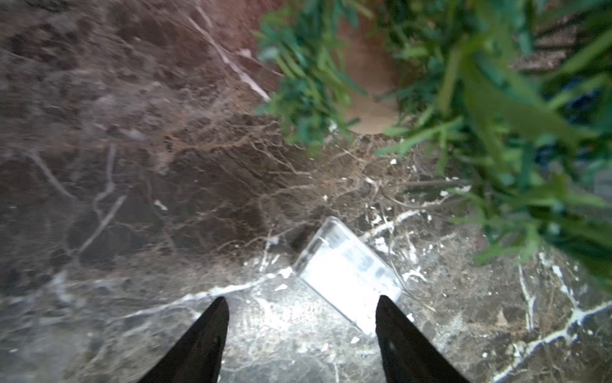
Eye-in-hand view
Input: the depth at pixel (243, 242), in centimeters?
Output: 16.2 cm
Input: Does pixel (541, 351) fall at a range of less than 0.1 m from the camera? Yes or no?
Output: No
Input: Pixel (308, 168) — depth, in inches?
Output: 7.0 in
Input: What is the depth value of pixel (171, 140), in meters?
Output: 0.156 m
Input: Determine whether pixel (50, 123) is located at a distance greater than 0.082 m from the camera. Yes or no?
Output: Yes
